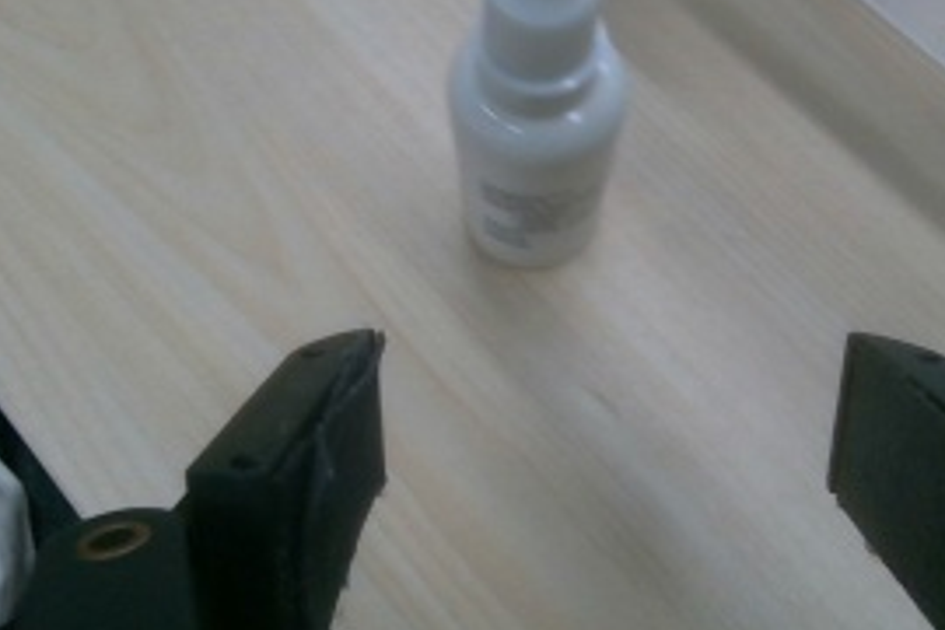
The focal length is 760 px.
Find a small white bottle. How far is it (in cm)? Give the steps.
Location: (537, 92)
Opposite edges: (449, 87), (628, 87)
Size in the image = 628 − 449 = 179 px
Real size ≈ 2.9 cm
Depth = focal length × real size ÷ size in the image = 760 × 2.9 ÷ 179 = 12.3 cm
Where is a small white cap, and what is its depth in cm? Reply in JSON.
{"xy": [540, 8], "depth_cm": 10.2}
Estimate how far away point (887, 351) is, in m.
0.092
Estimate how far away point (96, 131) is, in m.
0.176
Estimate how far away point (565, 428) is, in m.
0.159
